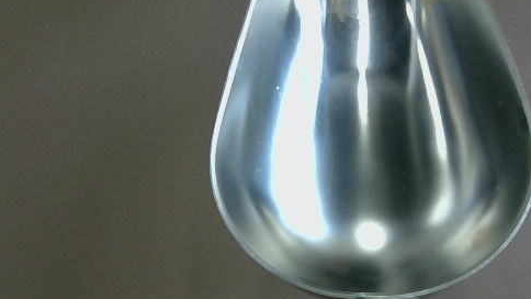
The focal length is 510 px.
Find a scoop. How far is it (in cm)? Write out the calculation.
Pixel: (374, 154)
Edges: (218, 206), (528, 206)
Size in pixels = 528 - 218 = 310 px
Physical size ≈ 8.5 cm
Distance from the camera = focal length * physical size / size in pixels = 510 * 8.5 / 310 = 14.0 cm
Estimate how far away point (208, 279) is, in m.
0.243
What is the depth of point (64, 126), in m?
0.258
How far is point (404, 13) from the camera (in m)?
0.168
